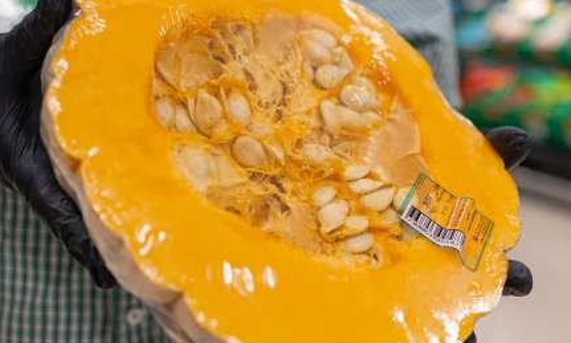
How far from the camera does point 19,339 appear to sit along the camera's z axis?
826 millimetres

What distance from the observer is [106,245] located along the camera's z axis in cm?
52

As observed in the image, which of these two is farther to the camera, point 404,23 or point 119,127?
point 404,23

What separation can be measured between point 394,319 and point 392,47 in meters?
0.33

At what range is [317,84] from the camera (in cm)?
71

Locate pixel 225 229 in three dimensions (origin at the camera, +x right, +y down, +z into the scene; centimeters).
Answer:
(-5, 5, 56)

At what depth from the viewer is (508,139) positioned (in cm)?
76

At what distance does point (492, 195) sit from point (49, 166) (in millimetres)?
457

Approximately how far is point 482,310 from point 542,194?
439 centimetres

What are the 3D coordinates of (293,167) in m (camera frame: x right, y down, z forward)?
(0.01, 0.00, 0.65)

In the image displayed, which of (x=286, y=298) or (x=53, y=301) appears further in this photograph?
(x=53, y=301)

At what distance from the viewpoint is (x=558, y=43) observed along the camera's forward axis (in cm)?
476

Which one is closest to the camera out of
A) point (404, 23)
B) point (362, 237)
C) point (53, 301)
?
point (362, 237)

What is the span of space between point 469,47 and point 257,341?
5.49 m

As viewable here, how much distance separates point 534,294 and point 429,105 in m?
2.63

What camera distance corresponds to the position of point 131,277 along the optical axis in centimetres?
51

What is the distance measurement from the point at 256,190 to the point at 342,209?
0.09m

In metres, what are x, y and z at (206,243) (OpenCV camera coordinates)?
(-0.06, 0.06, 0.54)

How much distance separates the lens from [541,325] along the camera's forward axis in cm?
283

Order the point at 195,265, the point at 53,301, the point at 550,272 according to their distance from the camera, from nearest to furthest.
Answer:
the point at 195,265, the point at 53,301, the point at 550,272

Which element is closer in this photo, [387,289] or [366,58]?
[387,289]

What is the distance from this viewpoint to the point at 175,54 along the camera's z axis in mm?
651

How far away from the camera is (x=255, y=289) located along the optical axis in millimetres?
533
